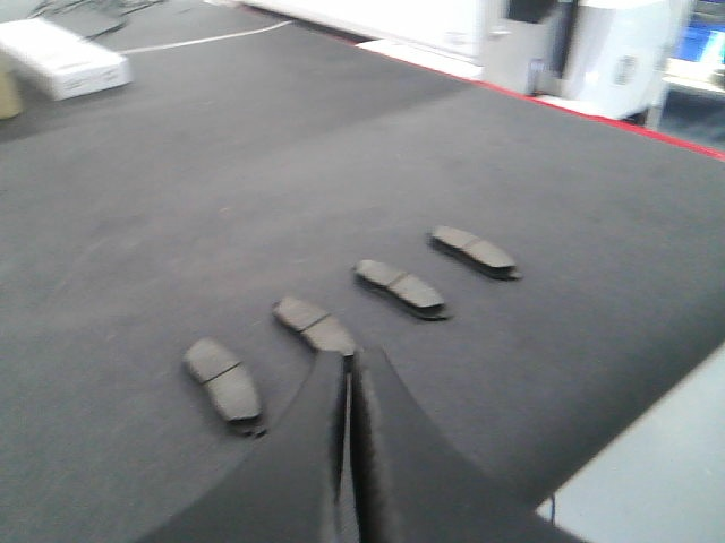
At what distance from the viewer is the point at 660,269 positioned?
0.58m

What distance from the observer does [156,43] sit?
1455 mm

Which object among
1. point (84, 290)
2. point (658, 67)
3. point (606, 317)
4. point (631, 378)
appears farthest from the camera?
point (658, 67)

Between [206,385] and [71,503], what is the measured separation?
0.379 feet

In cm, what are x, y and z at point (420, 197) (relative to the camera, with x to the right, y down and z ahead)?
(9.2, -6.5, 71.5)

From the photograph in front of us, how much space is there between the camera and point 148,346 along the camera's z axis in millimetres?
494

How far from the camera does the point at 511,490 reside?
15.00 inches

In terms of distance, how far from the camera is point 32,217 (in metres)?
0.69

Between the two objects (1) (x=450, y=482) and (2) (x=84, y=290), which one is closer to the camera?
(1) (x=450, y=482)

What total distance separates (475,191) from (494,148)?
147 mm

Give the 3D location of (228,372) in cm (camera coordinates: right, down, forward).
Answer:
(-9.7, 10.0, 44.8)

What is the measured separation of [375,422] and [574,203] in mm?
667

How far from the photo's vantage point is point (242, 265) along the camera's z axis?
23.46 inches

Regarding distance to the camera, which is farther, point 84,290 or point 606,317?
point 84,290

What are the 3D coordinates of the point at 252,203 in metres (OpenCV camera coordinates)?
(-0.124, -0.058, 0.713)

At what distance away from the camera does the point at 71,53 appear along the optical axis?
116.8cm

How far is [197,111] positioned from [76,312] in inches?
22.19

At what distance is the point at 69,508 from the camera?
0.37 m

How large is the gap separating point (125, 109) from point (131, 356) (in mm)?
681

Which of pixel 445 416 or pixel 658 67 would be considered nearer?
pixel 445 416

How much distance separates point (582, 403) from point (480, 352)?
0.09m

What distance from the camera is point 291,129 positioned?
92.6 centimetres

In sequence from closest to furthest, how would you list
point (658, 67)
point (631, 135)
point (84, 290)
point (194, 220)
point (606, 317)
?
point (606, 317), point (84, 290), point (194, 220), point (631, 135), point (658, 67)
